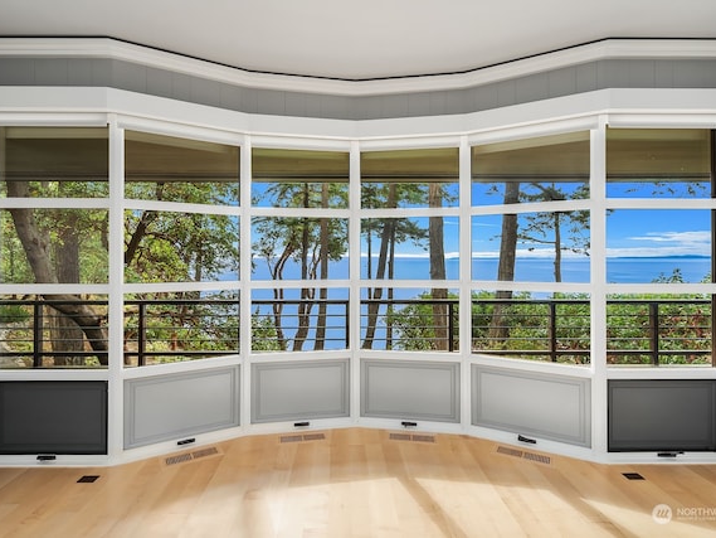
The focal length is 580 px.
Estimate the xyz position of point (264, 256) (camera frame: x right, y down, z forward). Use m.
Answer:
(-0.80, -0.11, 4.99)

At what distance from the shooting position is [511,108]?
180 inches

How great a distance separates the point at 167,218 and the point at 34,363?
1.43 m

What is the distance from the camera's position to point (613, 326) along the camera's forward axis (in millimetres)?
4730

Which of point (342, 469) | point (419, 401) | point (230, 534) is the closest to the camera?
point (230, 534)

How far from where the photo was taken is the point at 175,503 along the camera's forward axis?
3467 mm

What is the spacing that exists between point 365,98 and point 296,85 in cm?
62

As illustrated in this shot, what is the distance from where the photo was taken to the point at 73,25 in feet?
12.7

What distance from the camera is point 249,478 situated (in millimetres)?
3893

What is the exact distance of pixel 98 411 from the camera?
4146 millimetres

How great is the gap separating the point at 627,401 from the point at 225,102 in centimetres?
387

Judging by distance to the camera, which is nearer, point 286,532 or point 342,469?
point 286,532

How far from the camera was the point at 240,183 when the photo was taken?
4.86 meters

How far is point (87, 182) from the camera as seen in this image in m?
4.23

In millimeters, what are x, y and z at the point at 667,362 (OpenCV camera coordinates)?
(2479, 746, 4698)

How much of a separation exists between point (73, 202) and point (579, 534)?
389 centimetres

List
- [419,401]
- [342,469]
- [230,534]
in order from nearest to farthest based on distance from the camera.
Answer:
[230,534] < [342,469] < [419,401]

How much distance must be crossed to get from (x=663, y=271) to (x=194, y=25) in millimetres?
3798

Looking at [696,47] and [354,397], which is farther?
[354,397]

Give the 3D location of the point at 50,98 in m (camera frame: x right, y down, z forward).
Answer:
(-2.16, -1.19, 4.05)

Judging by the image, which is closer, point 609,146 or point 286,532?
point 286,532

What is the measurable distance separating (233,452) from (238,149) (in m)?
2.45

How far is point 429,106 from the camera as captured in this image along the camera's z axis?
5.00 meters
